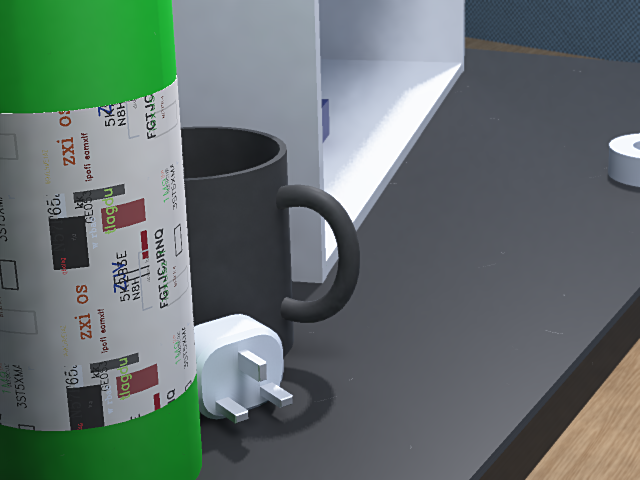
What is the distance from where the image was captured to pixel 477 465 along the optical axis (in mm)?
512

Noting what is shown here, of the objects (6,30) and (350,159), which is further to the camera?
(350,159)

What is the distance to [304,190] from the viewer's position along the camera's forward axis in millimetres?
578

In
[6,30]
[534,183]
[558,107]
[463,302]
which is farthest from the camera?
[558,107]

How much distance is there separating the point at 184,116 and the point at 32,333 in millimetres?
251

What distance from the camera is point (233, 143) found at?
633mm

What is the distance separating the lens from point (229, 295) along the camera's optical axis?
57.7 centimetres

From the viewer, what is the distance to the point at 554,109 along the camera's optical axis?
3.347ft

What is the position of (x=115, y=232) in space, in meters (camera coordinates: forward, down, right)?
(0.446, -0.003, -0.069)

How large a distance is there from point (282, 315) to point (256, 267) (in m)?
0.03

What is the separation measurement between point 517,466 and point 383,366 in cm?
8.4

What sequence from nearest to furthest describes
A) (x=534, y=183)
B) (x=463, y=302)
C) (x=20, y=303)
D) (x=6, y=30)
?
(x=6, y=30) → (x=20, y=303) → (x=463, y=302) → (x=534, y=183)

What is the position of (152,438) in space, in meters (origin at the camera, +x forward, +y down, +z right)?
(0.478, 0.072, -0.061)

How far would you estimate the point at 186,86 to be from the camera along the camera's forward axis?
2.217 feet

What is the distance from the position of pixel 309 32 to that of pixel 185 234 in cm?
20.0

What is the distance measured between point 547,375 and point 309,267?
15.9 cm

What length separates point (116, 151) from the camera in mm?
438

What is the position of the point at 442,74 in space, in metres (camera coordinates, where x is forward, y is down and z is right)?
(1.106, -0.139, 0.103)

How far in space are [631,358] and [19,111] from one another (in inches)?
79.86

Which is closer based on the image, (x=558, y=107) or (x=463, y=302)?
(x=463, y=302)

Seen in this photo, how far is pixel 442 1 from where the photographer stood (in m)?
1.13

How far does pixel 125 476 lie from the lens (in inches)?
18.73
